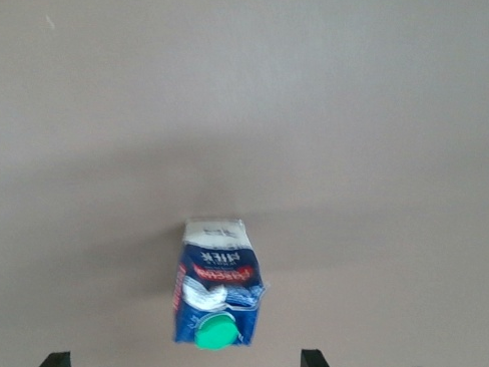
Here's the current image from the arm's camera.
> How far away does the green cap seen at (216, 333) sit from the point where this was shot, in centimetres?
approx. 31.5 cm
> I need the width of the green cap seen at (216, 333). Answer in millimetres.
approx. 34 mm
